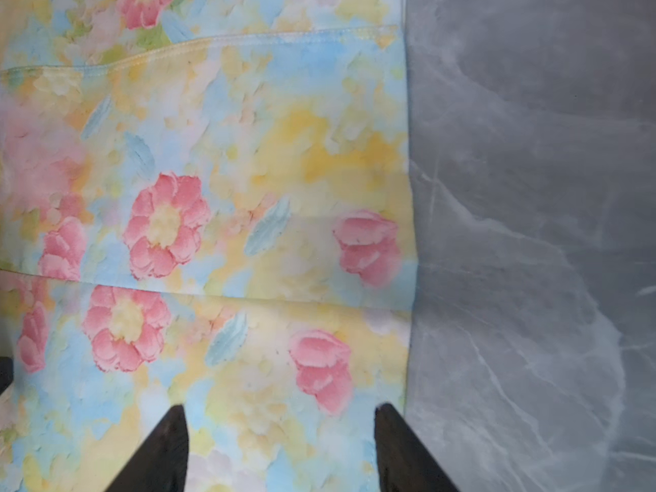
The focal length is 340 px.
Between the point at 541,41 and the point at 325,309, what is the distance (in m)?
0.153

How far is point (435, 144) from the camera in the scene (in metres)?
0.170

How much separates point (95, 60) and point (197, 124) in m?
0.081

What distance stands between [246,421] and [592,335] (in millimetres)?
159

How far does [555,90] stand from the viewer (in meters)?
0.167

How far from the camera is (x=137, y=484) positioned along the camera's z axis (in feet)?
0.212

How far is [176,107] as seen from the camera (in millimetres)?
180

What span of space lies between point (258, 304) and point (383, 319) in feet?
0.201

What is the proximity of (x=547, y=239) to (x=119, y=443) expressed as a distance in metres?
0.232

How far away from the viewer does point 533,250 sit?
0.165 meters

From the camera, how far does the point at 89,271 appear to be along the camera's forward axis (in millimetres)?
182

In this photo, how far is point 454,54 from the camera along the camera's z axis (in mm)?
170

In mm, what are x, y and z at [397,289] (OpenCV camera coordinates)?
(31, 19, 169)

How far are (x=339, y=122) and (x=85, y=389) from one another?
193 millimetres

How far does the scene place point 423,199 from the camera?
170 millimetres

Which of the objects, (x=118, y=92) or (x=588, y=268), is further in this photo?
(x=118, y=92)

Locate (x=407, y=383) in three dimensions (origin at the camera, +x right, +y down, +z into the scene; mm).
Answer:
(35, 59, 168)

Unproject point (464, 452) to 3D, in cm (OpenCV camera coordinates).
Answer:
(5.8, 8.4, 16.5)

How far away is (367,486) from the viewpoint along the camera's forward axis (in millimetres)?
167
